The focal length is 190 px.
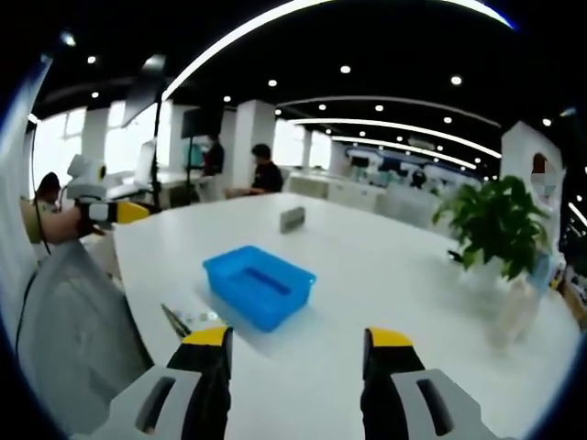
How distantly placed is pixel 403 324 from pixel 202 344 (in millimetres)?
331

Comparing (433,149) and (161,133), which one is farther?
(433,149)

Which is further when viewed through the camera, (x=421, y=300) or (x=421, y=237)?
(x=421, y=237)

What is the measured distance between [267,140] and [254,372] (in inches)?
161.78

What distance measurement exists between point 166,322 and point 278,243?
378 millimetres

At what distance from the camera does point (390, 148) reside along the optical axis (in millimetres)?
4400

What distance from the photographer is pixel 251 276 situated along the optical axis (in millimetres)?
382

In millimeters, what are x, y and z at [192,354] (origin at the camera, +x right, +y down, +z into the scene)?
(-47, 54, 67)

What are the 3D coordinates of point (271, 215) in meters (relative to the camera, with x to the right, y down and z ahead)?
(-0.101, -0.080, 0.806)

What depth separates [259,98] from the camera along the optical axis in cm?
314.0

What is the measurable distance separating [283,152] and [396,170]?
3.01 m

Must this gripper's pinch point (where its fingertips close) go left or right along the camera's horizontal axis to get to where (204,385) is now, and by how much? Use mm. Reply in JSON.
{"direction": "left", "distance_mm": 37}

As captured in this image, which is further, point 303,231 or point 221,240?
point 303,231

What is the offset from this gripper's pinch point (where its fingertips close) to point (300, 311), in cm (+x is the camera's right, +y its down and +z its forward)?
(0.3, 6.6, 18.5)

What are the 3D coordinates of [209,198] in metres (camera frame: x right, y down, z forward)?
(-1.068, -0.454, 2.215)

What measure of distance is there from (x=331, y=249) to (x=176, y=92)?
4395 millimetres

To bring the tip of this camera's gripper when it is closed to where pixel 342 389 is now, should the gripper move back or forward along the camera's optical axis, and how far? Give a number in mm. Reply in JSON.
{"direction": "forward", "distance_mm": 51}

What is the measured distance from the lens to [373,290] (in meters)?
0.38

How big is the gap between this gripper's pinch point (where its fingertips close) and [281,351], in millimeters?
142

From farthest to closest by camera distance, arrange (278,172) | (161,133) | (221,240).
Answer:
(161,133), (278,172), (221,240)

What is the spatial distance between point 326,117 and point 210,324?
16.797 ft

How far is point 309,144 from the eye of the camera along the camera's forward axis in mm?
4873

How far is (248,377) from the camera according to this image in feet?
0.60

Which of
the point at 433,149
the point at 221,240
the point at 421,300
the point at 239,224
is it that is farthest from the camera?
the point at 433,149

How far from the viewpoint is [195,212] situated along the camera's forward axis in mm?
751

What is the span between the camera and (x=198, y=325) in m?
0.24

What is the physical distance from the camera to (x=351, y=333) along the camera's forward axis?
269 millimetres
